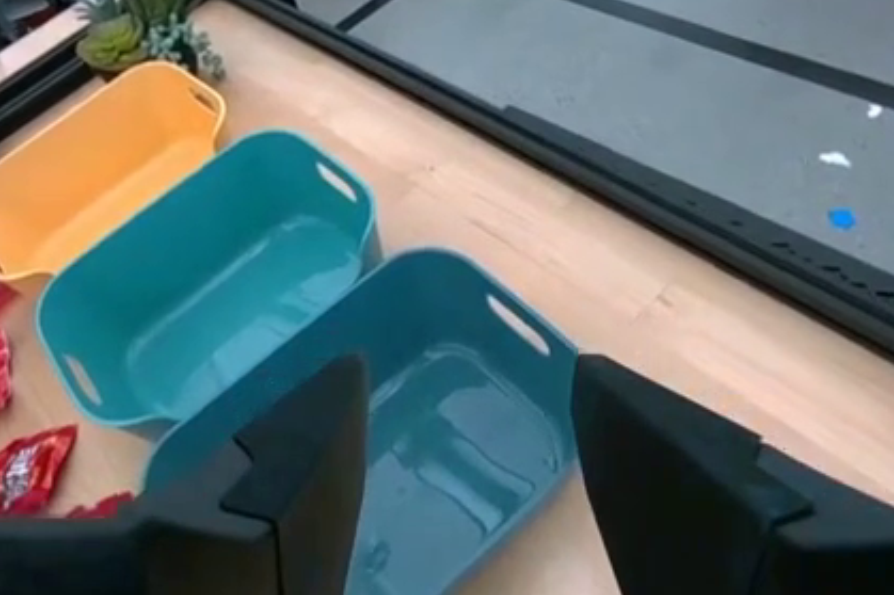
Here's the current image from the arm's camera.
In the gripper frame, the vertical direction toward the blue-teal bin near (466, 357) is down.
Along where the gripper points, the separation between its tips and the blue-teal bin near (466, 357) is 27.1 cm.
